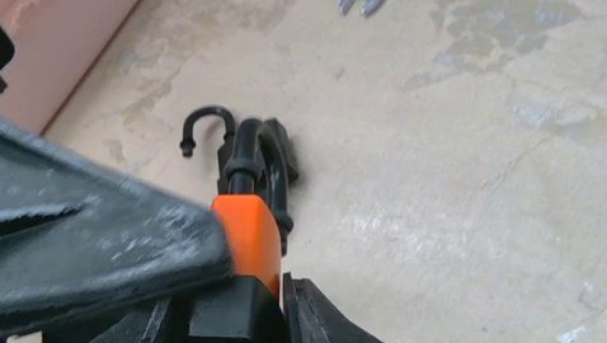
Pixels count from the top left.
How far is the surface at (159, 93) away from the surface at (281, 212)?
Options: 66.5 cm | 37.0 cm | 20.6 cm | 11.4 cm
37.0 cm
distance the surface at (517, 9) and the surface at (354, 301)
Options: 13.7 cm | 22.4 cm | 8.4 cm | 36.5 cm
22.4 cm
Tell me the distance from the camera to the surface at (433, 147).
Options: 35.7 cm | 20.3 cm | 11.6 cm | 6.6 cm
35.7 cm
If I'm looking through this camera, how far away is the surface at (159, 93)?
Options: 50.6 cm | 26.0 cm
50.6 cm
